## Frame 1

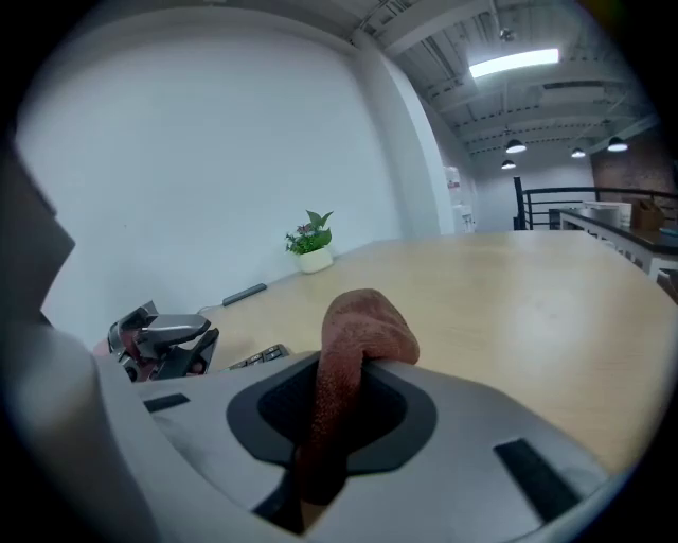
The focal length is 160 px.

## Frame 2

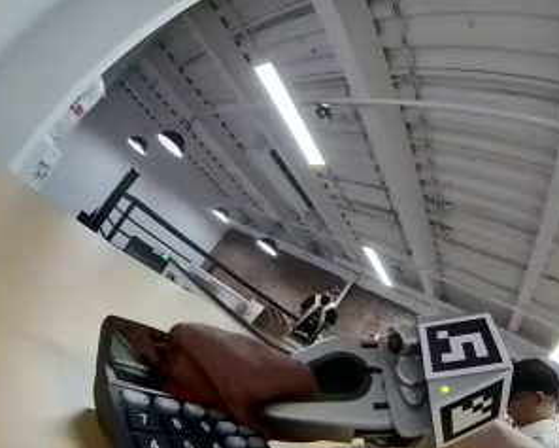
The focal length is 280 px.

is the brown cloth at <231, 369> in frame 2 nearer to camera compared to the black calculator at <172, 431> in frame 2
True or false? False
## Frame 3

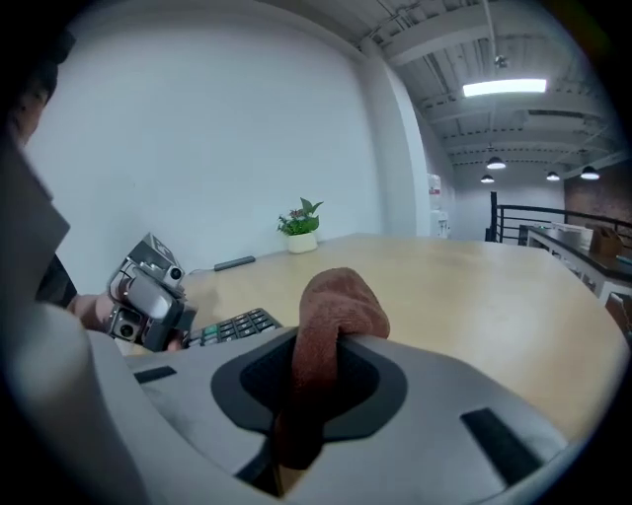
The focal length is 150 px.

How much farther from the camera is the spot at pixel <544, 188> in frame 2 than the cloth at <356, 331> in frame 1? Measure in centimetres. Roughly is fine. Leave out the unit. 178
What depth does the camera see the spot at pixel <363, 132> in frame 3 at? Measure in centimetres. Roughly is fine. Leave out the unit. 99
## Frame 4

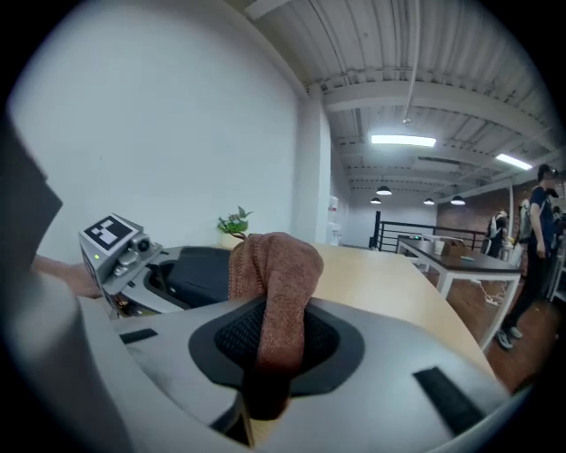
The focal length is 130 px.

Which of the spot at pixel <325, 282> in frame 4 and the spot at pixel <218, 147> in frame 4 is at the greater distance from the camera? spot at pixel <218, 147> in frame 4
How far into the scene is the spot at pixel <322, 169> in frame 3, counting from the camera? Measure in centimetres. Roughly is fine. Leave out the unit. 81
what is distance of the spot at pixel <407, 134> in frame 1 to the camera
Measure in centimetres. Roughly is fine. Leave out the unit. 95
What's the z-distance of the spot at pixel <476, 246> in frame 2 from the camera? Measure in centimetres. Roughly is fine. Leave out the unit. 318
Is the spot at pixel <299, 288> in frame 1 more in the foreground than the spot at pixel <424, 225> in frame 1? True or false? True
